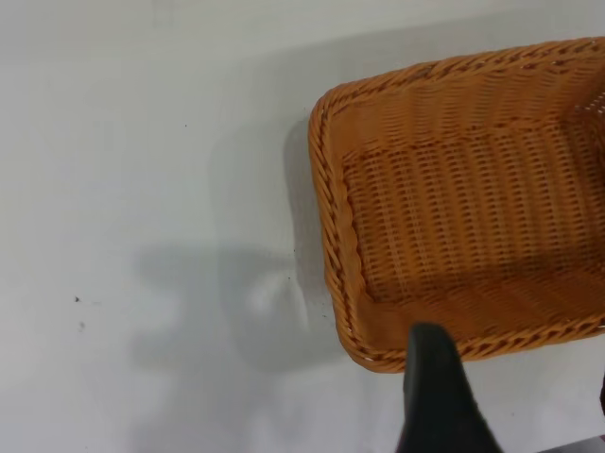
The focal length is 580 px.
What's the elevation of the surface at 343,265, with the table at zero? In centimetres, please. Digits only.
9.2

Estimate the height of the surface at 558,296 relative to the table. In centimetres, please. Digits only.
4.6

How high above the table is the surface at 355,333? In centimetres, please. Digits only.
9.5

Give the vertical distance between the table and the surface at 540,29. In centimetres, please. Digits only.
0.0

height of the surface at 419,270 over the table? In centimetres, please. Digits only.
1.5

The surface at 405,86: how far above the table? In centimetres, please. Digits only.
8.7

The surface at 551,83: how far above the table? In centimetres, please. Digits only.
5.9

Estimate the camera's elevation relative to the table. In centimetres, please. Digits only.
47.5

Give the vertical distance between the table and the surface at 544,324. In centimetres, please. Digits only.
8.2

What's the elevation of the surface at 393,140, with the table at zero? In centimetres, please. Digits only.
1.9

